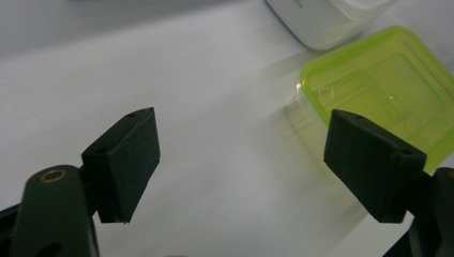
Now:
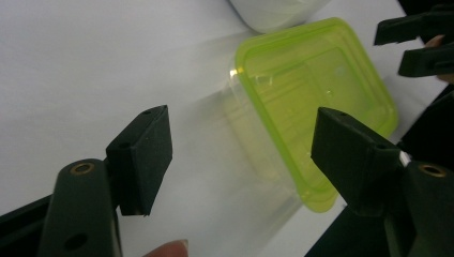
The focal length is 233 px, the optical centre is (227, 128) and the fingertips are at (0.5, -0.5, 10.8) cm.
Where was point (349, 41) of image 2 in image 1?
[412, 45]
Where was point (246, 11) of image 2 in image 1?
[304, 34]
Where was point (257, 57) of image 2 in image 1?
[319, 73]
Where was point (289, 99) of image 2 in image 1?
[351, 106]
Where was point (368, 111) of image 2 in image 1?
[442, 114]
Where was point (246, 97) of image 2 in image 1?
[311, 108]
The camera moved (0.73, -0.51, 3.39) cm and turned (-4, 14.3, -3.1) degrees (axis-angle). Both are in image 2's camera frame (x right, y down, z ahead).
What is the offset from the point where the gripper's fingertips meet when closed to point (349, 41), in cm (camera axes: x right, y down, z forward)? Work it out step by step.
In image 1: (412, 45)
Lens distortion: small, but there's too little parallax to triangulate reliably
Estimated depth ≈ 21.0 cm
Right of the camera ≈ 11.1 cm
Down from the camera ≈ -8.0 cm
From the fingertips = (right, down, depth) − fingertips = (11.1, -8.0, 21.0) − (0.5, -0.5, 10.8) = (10.6, -7.5, 10.2) cm
Between the fingers? no
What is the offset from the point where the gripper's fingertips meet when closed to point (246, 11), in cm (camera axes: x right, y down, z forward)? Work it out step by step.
In image 1: (304, 34)
Lens distortion: small
With the camera's turn undone = (304, 34) rotated by (4, -14.3, 3.1) degrees = (250, 23)
Shift in y = 23 − 11 = 12 px
Pixels from centre = 23 − 128 = -105 px
Depth = (focal length × move down − pixels from centre × move ahead) ÷ shift = (233 × (-0.51) − (-105) × 3.39) ÷ 12 = (-118.83 − (-355.95)) ÷ 12 = 237.12 ÷ 12 = 19.8 cm
Right of the camera = (x − centre x) × depth ÷ focal length = (246 − 227) × 19.8 ÷ 233 = 1.6 cm
Down from the camera = (y − centre y) × depth ÷ focal length = (11 − 128) × 19.8 ÷ 233 = -9.9 cm
From the fingertips = (right, down, depth) − fingertips = (1.6, -9.9, 19.8) − (0.5, -0.5, 10.8) = (1.1, -9.4, 9.0) cm
Between the fingers? no
